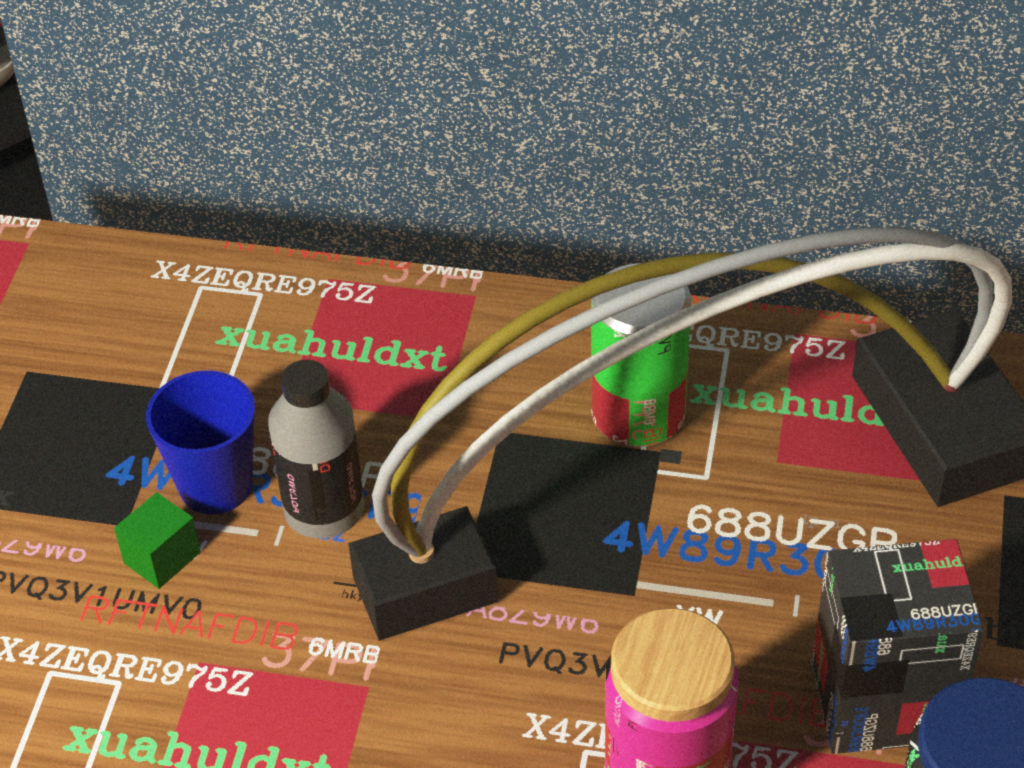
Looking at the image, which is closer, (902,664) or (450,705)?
(902,664)

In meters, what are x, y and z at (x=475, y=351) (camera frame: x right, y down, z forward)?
(-0.022, -0.019, 1.282)

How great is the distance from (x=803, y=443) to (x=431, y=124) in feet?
1.78

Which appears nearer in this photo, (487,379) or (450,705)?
(487,379)

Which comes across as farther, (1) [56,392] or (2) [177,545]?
(1) [56,392]

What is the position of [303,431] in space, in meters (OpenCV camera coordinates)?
(-0.134, 0.030, 1.378)

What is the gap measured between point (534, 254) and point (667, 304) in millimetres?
570

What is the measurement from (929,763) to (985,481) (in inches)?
12.06

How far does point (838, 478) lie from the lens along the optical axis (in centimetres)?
147.4

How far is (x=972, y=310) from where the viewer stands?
1.93m

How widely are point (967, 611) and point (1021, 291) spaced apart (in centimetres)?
70.7

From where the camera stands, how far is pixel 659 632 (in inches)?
48.45

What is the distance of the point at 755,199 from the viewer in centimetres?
187.6

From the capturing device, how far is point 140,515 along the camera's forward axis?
1419 mm

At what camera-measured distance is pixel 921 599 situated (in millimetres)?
1258

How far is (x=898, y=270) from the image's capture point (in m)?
1.91

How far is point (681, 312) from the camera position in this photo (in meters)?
1.29

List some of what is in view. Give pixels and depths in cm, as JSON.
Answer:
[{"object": "box", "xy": [891, 639], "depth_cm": 124.1}, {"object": "can", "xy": [644, 378], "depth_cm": 143.9}]
